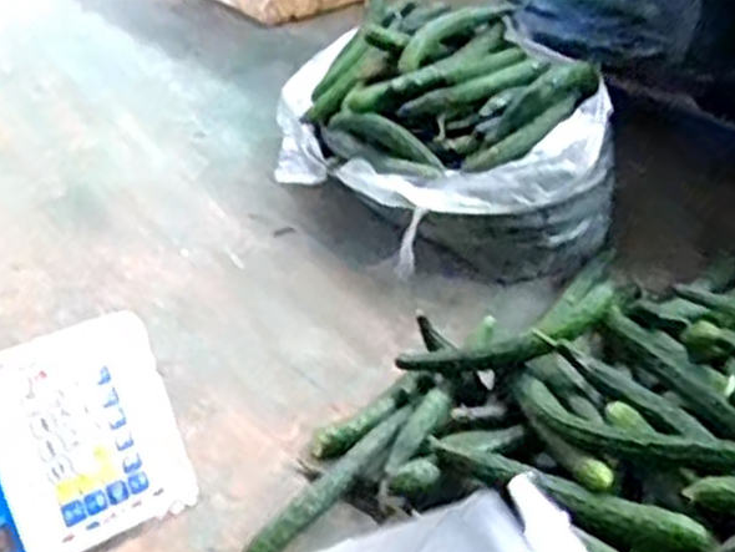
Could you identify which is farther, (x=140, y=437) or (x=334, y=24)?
(x=334, y=24)

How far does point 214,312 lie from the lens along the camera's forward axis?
134.2 cm

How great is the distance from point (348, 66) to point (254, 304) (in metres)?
0.423

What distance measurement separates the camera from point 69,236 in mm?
1476

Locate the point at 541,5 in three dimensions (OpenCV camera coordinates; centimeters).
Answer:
(31.9, -49.7, 175.1)

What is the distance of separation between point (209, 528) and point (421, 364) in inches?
12.74

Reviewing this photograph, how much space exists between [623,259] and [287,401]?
61.7cm

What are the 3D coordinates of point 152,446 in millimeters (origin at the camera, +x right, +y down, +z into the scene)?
(-154, 122, 693)

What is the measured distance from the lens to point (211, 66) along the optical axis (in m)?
2.020

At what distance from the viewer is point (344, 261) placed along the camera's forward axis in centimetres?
151.5

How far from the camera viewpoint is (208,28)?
209.9 centimetres

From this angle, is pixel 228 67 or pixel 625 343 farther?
pixel 228 67

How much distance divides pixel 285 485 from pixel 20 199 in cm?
69.6

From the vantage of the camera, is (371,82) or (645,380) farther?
(371,82)

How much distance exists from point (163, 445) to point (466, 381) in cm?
57.0

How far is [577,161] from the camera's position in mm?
1391

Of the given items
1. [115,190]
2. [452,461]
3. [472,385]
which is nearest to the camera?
[452,461]

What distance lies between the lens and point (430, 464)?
3.380 feet

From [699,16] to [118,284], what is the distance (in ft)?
3.655

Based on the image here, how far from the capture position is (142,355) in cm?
69.1

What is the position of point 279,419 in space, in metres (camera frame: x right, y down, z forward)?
(-0.108, 0.176, 1.187)

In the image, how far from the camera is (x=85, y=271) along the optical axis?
1.422 metres

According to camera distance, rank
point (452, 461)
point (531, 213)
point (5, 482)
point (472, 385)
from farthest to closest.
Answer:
point (531, 213) > point (472, 385) > point (452, 461) > point (5, 482)
